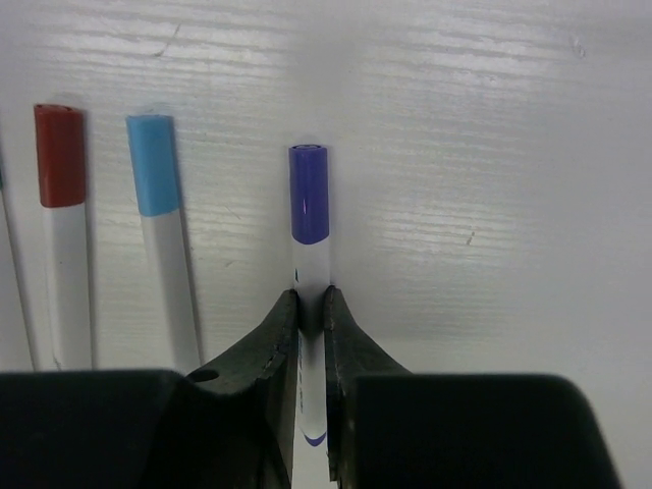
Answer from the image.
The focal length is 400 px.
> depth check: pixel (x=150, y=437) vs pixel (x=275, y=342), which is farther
Pixel (x=275, y=342)
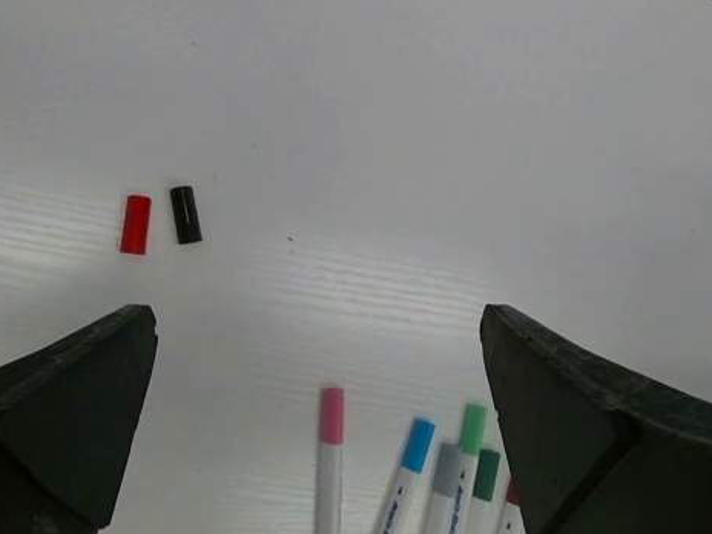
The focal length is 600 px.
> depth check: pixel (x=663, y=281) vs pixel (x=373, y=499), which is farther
Pixel (x=663, y=281)
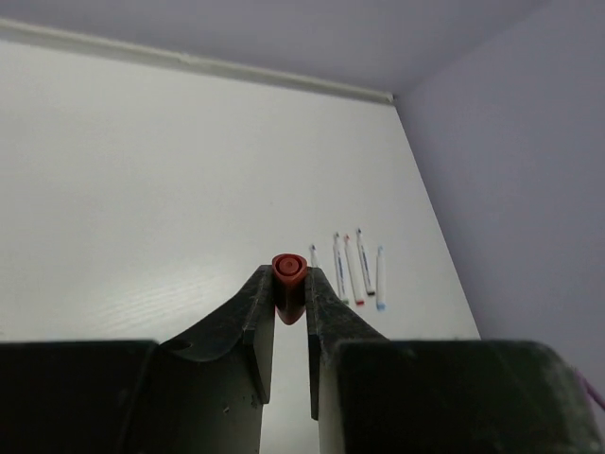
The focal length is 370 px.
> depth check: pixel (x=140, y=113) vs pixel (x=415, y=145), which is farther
Pixel (x=415, y=145)
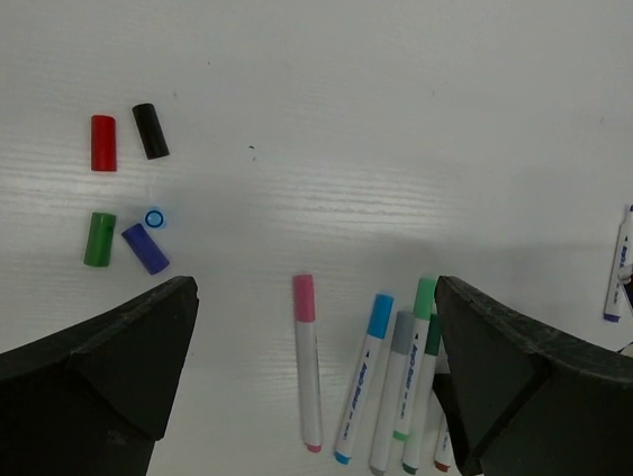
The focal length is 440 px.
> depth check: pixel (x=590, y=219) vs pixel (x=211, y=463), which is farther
Pixel (x=590, y=219)
